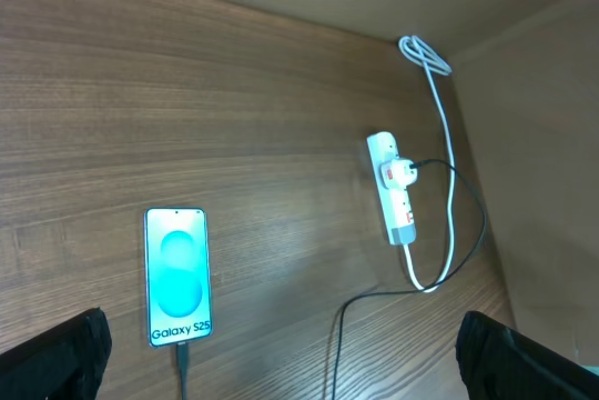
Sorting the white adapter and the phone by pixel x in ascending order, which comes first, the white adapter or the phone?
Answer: The phone.
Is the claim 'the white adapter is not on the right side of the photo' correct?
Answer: No.
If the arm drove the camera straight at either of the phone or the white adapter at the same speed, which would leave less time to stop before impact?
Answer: The phone.
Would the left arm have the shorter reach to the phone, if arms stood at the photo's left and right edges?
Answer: Yes.
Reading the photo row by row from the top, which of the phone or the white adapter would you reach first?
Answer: The white adapter.
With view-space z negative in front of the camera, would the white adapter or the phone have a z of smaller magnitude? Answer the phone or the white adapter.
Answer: The phone.
